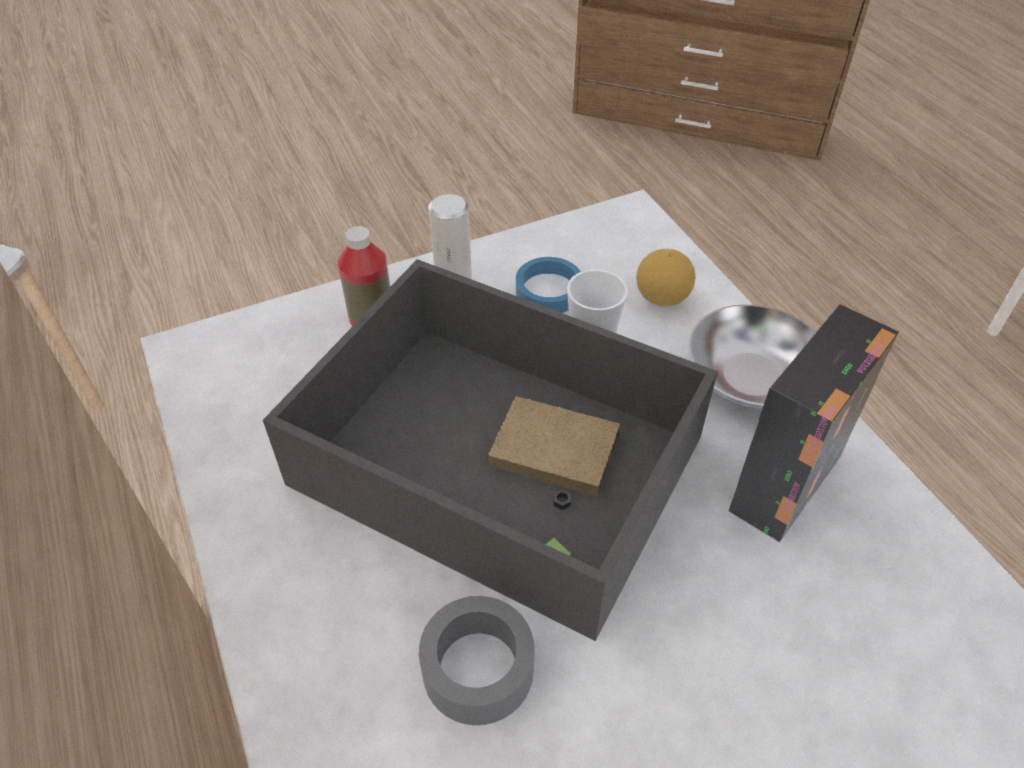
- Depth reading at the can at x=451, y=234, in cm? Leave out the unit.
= 114.6
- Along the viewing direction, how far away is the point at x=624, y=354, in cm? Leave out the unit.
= 100.3
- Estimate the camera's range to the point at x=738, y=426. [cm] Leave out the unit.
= 106.2
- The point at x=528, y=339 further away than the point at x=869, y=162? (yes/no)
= no
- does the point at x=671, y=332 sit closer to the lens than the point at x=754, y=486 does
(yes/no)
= no
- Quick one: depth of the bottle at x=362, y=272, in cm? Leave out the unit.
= 109.7
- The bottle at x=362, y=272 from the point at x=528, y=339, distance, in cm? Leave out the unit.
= 22.9
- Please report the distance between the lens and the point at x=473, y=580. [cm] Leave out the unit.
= 92.3
